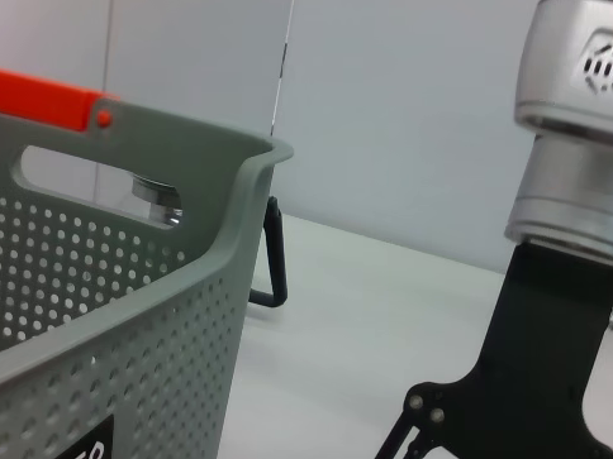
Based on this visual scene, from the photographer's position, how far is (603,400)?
626 mm

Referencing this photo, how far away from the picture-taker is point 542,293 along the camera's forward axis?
318 mm

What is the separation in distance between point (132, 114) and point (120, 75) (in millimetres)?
257

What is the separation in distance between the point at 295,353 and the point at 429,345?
132 millimetres

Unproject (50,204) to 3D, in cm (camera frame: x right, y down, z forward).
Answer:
(-15.0, -1.5, 44.7)

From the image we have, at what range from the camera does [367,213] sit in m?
0.978

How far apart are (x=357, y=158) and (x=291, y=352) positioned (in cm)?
41.4

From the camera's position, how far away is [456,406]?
330 millimetres

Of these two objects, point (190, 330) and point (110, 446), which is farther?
point (190, 330)

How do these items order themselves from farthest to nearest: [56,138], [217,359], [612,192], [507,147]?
[507,147]
[56,138]
[217,359]
[612,192]

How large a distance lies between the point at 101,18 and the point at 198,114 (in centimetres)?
19.5

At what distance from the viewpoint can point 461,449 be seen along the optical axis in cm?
32.8

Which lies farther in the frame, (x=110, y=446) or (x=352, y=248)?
(x=352, y=248)

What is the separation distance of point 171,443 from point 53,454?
0.091 m

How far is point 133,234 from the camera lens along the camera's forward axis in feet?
1.417

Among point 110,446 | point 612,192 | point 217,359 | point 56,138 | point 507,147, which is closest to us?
point 110,446

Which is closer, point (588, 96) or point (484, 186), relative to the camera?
point (588, 96)

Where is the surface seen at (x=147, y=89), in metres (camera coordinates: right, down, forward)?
(-0.144, -0.127, 0.699)

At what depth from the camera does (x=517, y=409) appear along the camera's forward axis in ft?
1.051

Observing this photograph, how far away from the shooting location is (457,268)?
902 millimetres

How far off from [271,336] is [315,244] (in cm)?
27.7

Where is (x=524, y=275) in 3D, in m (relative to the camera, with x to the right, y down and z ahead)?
(0.089, 0.019, 0.321)

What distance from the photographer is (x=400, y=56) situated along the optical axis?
3.039ft
